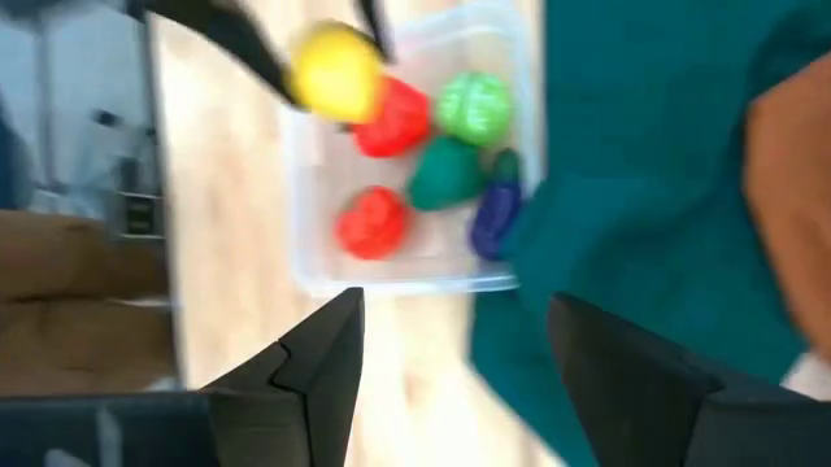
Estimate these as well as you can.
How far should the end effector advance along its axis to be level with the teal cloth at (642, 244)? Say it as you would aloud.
fifteen centimetres
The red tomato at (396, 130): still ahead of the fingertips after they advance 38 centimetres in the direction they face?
no
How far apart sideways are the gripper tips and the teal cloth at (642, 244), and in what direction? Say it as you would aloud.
thirteen centimetres right
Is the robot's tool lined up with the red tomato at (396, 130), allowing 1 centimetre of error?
no
